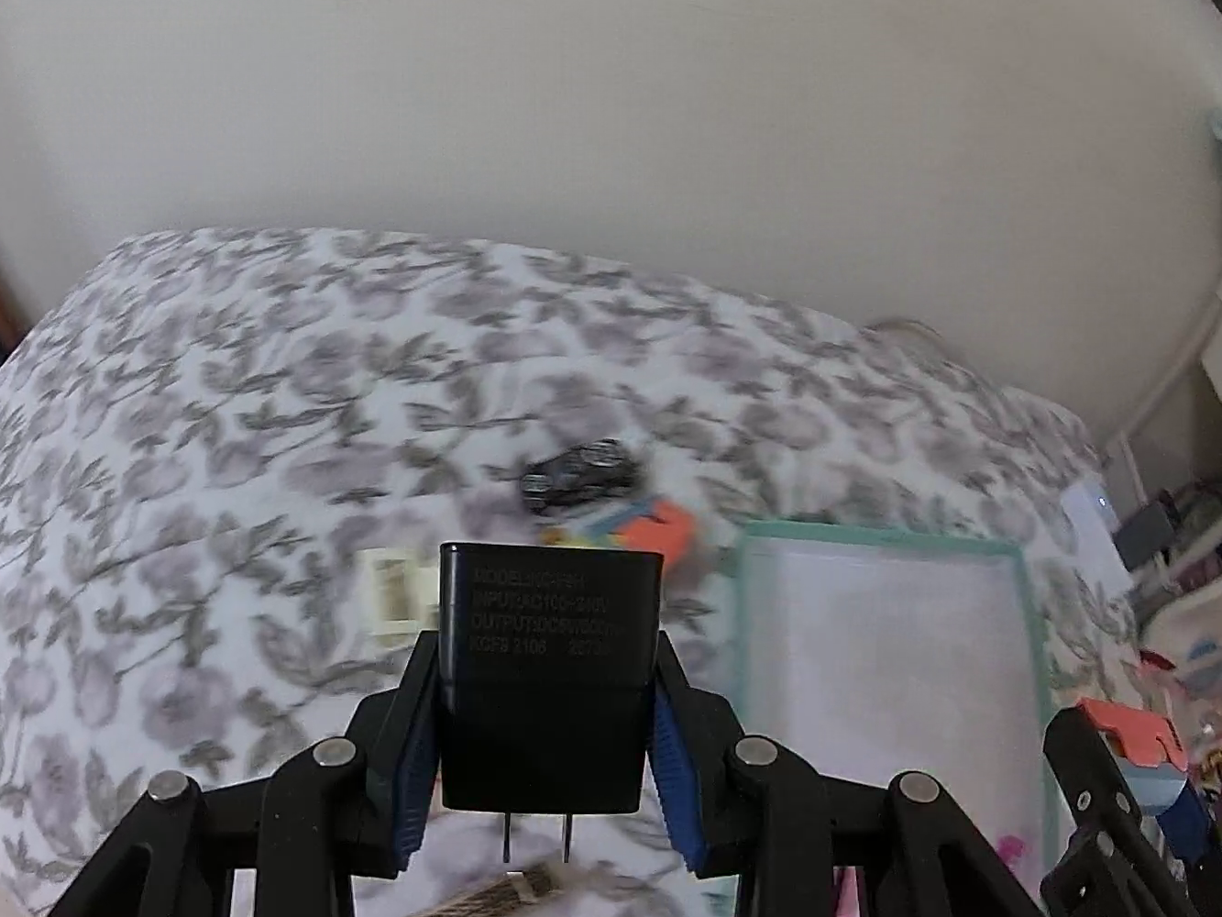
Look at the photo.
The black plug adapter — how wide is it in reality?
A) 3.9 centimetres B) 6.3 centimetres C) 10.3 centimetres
A) 3.9 centimetres
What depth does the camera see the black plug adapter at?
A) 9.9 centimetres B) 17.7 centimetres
A) 9.9 centimetres
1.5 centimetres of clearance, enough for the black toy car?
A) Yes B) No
B) No
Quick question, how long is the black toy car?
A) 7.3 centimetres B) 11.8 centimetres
A) 7.3 centimetres
